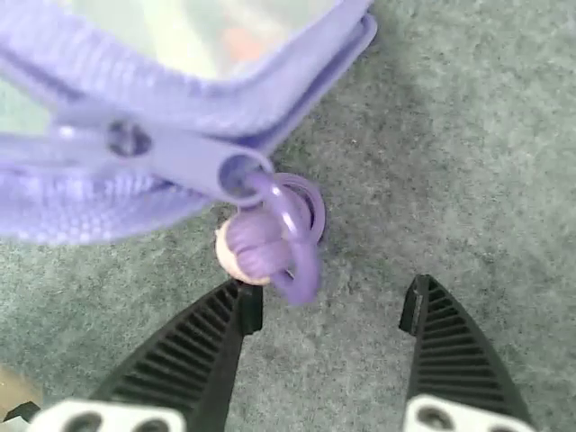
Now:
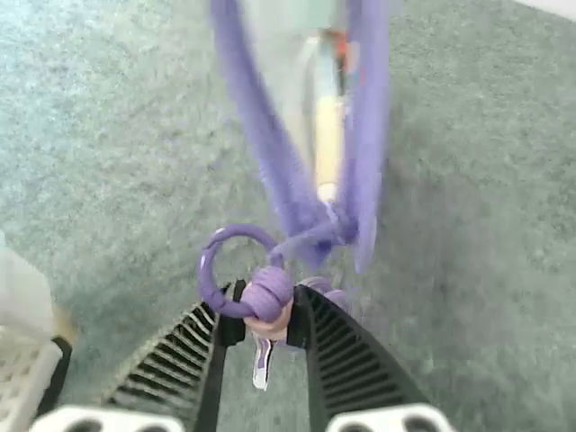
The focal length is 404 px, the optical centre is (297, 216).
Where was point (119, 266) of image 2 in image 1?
[62, 299]
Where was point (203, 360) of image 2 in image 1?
on the gripper
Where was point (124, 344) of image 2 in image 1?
hidden
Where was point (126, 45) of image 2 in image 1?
out of view
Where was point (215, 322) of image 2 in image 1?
on the gripper
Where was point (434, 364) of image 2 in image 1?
hidden
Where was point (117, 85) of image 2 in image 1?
out of view
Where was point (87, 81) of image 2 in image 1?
out of view
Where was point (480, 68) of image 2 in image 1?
out of view
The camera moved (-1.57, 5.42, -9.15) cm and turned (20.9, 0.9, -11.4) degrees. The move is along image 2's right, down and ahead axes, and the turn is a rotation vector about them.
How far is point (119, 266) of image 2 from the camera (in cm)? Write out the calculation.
In image 1: (62, 299)
Lens distortion: small
Corrected for the turn = (62, 299) rotated by (-20.9, -0.9, 11.4) degrees = (-9, 413)
Parallax in y = 413 - 266 = 147 px
Pixels from centre = 413 - 216 = 197 px
Depth = (focal length * move down - pixels from centre * move ahead) / parallax = (404 * 5.42 - 197 * (-9.15)) / 147 = (2189.68 - (-1802.55)) / 147 = 3992.23 / 147 = 27.2 cm
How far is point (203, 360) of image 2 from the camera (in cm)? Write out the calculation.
In image 1: it moves with the camera, so can't triangulate
Depth by eye ≈ 9.5 cm
